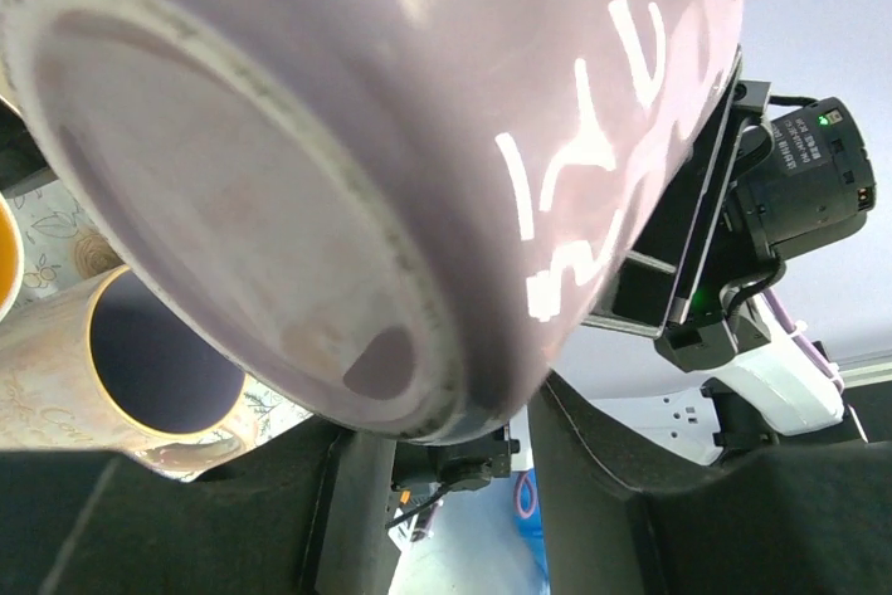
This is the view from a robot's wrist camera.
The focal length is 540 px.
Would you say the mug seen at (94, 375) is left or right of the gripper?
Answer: It's left for the mug seen at (94, 375).
